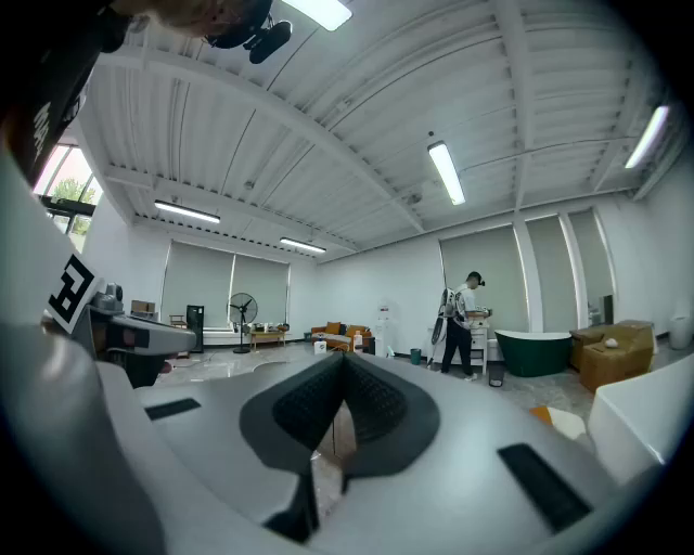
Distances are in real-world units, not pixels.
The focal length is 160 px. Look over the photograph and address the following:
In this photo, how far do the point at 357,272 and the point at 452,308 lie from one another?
9.199ft

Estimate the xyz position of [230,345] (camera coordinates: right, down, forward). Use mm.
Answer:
(-2940, 1768, 3421)

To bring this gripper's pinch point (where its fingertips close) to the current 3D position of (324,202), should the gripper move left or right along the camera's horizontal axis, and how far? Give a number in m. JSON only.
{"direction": "left", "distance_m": 0.372}

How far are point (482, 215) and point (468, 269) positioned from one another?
1046 mm

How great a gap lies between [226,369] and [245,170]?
307.8 centimetres

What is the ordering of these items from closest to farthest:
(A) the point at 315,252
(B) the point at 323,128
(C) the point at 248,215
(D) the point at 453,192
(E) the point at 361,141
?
(B) the point at 323,128 < (E) the point at 361,141 < (D) the point at 453,192 < (C) the point at 248,215 < (A) the point at 315,252

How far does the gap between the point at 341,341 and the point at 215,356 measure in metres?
2.782

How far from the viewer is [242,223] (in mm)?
3128

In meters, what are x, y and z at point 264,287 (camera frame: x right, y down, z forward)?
(-2.389, 0.367, 4.389)

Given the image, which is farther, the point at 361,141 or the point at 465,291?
the point at 465,291

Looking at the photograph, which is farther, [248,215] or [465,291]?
[248,215]

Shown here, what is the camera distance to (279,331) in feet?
13.580

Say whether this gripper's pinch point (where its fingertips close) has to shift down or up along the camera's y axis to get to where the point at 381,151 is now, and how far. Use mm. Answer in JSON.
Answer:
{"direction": "up", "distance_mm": 1473}

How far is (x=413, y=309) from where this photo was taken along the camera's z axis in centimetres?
327.3

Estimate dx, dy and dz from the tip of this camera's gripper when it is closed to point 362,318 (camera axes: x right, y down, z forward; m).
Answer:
(0.397, 1.056, 4.003)

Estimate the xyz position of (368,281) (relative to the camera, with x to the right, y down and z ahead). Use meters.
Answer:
(0.532, 0.162, 4.189)

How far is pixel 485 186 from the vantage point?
75.19 inches

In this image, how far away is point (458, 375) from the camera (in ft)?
6.359

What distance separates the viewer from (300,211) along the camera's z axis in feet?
9.278

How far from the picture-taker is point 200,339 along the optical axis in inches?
103.93

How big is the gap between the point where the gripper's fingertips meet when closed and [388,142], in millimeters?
2076

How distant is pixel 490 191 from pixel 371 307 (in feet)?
11.229

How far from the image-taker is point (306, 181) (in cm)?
207.6

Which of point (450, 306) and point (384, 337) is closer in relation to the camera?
point (450, 306)

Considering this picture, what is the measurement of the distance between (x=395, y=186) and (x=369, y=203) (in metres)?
0.557

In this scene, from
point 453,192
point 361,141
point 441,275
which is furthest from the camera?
point 441,275

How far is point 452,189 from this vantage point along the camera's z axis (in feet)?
5.561
